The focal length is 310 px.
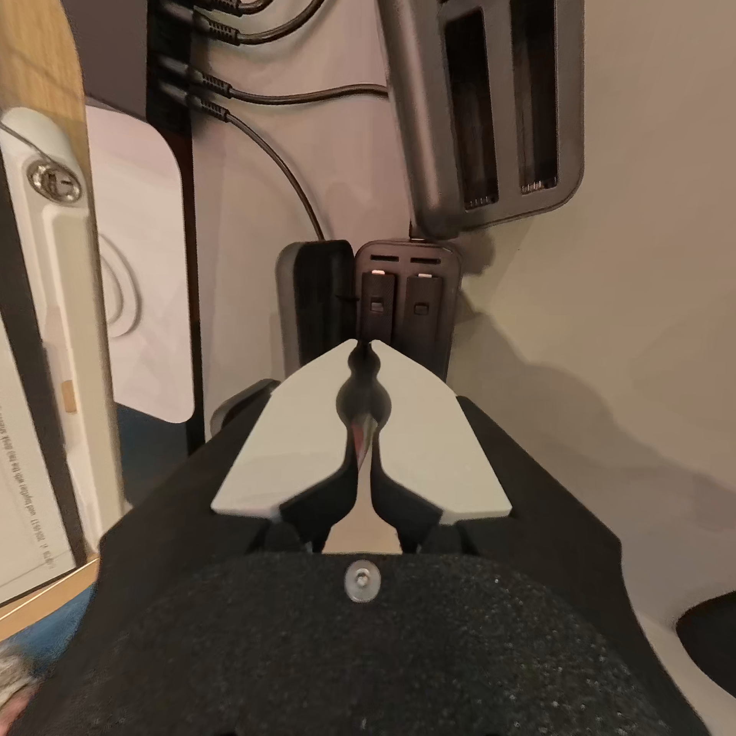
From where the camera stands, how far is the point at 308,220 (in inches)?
7.22

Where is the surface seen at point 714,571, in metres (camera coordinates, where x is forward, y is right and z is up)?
(0.205, 0.230, -0.135)

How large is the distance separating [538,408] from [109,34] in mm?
297

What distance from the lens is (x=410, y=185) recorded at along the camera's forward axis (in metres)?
0.089

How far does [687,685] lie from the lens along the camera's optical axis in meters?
0.252

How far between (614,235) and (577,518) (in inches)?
5.87

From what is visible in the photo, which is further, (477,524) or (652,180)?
(652,180)

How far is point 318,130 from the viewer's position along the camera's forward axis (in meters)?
0.164

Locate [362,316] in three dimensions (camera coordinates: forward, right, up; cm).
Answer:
(14.2, -0.2, 2.4)

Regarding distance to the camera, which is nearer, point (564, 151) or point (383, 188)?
point (564, 151)

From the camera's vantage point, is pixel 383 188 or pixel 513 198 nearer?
pixel 513 198

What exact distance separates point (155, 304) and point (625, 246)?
298mm

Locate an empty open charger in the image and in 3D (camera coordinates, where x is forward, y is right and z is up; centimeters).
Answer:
(498,107), at (10.4, 4.4, 8.8)

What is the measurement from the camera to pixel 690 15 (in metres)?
0.117

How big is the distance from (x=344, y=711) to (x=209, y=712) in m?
0.016

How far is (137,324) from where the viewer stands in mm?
246

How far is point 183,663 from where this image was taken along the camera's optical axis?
4.0 cm

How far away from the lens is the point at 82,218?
10.0 cm
